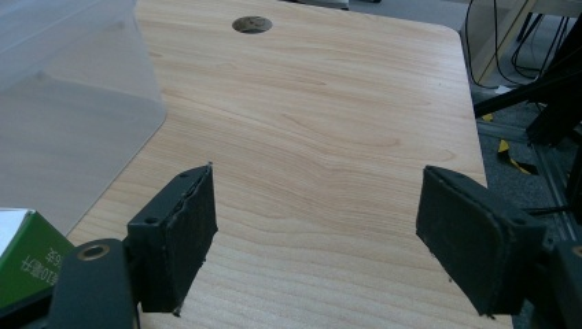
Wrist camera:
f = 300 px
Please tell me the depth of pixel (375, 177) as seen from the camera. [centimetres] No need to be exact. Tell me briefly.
The distance between the lens and pixel (375, 177) is 21cm.
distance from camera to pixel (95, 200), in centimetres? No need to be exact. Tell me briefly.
Relative to the camera, pixel (95, 200) sits at a depth of 19cm.
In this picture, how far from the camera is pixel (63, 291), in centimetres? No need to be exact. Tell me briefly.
Measured from the camera, pixel (63, 291) is 5cm away.
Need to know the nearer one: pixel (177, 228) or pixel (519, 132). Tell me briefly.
Between pixel (177, 228) and pixel (519, 132), the one closer to the camera is pixel (177, 228).
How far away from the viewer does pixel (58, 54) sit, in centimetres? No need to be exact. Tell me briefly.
The range from the camera to pixel (58, 54) is 15cm.
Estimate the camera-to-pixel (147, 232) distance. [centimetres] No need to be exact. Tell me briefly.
From the viewpoint of this photo, pixel (147, 232) is 6cm away.
